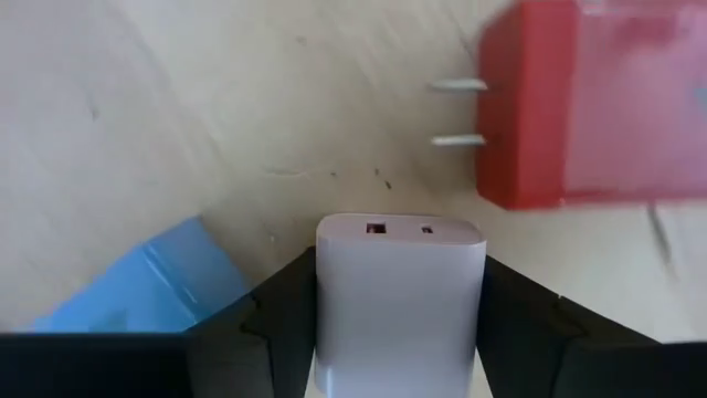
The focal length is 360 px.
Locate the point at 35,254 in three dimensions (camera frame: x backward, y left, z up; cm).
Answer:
(-10.2, 9.3, -1.5)

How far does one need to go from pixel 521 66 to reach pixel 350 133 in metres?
0.044

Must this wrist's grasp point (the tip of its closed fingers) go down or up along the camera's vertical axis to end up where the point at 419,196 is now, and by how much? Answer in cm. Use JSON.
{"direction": "up", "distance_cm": 2.1}

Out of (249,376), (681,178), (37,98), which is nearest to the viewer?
(249,376)

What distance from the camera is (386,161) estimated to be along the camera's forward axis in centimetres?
9.7

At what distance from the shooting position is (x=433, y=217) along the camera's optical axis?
0.095 meters

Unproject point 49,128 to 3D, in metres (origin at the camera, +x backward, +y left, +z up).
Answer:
(-0.094, 0.082, 0.020)

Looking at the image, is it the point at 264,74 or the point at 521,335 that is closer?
the point at 521,335

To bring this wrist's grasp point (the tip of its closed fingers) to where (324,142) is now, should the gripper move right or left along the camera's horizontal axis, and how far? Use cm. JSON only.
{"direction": "left", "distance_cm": 1.9}

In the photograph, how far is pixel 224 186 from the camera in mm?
98

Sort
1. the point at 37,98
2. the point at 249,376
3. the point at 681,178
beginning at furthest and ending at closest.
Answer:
the point at 37,98
the point at 681,178
the point at 249,376

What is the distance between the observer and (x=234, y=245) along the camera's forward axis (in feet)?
0.333

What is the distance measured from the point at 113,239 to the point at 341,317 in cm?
7.2

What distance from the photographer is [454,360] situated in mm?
80

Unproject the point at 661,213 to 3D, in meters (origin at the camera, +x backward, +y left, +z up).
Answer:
(-0.100, -0.086, -0.003)

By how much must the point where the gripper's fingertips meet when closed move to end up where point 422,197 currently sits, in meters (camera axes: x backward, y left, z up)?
(0.011, -0.008, 0.021)

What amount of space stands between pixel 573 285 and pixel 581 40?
72 mm

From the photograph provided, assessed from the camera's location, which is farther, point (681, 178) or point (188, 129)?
point (188, 129)

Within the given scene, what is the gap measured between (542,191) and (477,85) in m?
0.034

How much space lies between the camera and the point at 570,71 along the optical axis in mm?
63

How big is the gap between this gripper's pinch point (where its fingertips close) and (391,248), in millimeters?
36

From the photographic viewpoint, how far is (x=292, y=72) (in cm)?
9.2

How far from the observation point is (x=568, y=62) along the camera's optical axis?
63 mm

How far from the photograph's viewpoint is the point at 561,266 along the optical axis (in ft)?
0.340

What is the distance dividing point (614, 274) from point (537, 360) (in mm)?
58

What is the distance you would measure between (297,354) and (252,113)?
60 millimetres
